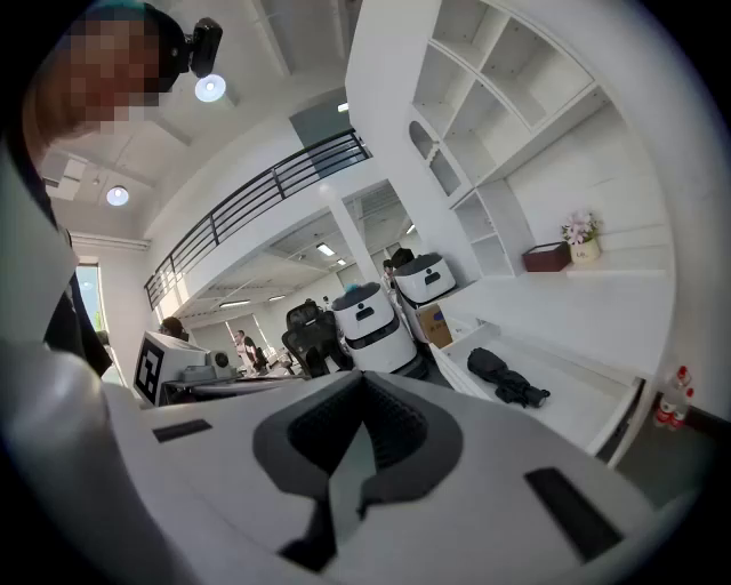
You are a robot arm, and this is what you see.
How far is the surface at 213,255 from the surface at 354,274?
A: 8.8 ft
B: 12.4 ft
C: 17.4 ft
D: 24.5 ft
B
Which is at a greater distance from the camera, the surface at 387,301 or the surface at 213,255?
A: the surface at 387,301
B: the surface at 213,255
B
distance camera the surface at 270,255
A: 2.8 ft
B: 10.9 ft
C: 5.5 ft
B
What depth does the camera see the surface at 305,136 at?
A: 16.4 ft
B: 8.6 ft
B
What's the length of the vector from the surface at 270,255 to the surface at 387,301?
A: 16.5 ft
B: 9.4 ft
B
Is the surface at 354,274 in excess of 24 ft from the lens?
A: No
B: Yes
A
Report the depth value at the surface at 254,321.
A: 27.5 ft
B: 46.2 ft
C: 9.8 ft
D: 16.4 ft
D
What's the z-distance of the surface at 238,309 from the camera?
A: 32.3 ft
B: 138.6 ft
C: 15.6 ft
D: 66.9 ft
C
